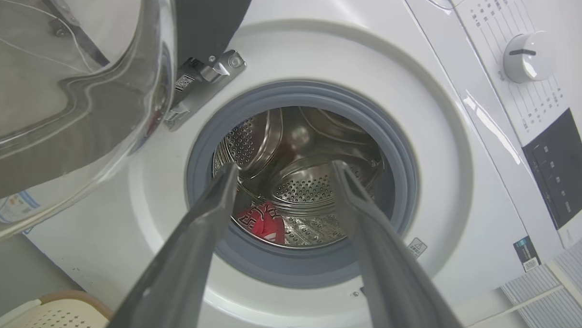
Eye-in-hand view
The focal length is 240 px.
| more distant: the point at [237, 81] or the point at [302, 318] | The point at [302, 318]. |
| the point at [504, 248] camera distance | 34.8 cm. |
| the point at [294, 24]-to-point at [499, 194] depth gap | 4.8 cm. |
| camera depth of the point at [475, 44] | 26.2 cm. |
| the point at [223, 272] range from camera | 42.9 cm. |
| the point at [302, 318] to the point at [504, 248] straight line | 34.9 cm. |
